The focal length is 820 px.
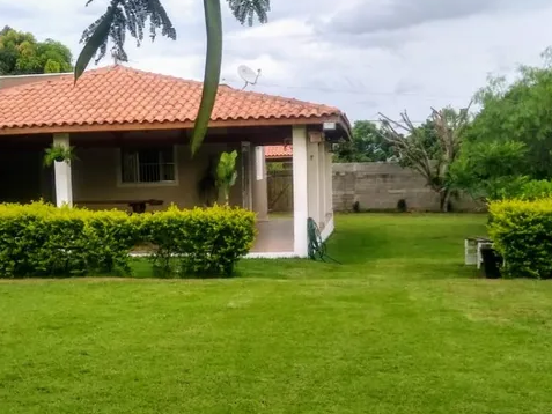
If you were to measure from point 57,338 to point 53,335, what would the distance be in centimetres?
11

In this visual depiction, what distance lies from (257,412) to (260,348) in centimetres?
174

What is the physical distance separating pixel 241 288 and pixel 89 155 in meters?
9.44

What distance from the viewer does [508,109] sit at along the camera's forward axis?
64.1ft

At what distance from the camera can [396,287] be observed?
10769mm

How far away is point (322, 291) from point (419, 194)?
21357 mm

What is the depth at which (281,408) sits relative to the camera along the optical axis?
5662 millimetres

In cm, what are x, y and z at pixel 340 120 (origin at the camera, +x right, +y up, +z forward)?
(124, 166, 1608)

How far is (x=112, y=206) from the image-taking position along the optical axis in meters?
17.7

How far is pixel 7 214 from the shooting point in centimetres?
1175

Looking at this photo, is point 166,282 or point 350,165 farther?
point 350,165

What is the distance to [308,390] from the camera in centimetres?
610

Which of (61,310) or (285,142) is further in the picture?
(285,142)

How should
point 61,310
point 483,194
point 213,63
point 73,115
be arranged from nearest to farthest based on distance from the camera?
1. point 213,63
2. point 61,310
3. point 73,115
4. point 483,194

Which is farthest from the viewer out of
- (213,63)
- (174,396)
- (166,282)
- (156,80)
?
(156,80)

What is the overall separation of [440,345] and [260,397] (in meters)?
2.22

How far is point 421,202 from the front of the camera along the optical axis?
102 feet

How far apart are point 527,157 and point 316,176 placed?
5036 millimetres

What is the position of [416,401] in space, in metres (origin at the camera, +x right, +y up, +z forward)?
(0.98, -1.38, 5.83)

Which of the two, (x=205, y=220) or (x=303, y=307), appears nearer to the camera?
(x=303, y=307)

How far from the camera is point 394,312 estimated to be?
29.3ft

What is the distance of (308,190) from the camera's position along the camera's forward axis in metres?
16.1

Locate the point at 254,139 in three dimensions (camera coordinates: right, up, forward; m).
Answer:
(-0.49, 1.49, 18.26)
